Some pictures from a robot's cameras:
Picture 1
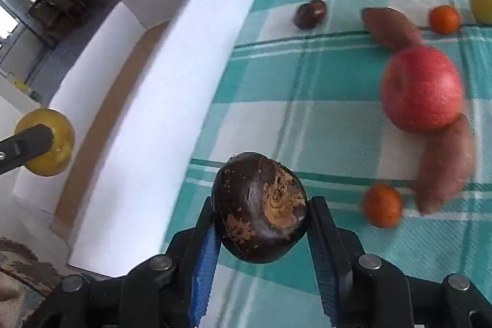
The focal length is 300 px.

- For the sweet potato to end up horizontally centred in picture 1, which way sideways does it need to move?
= left
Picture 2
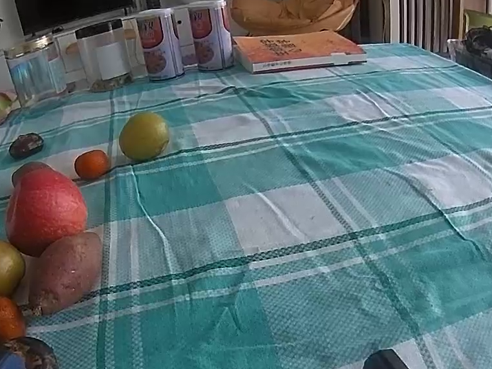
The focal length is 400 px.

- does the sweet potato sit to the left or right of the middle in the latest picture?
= left
